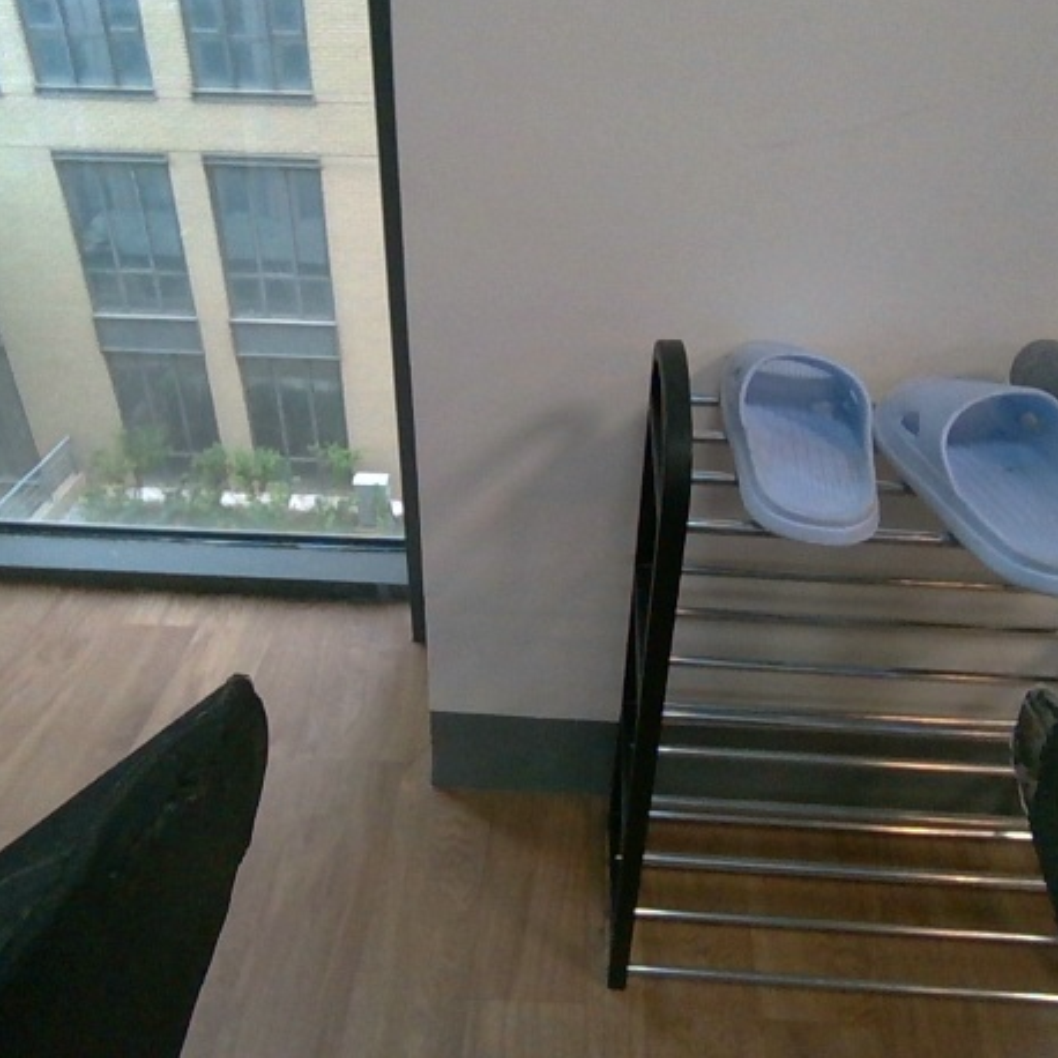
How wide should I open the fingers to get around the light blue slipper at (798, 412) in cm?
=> 8.5 cm
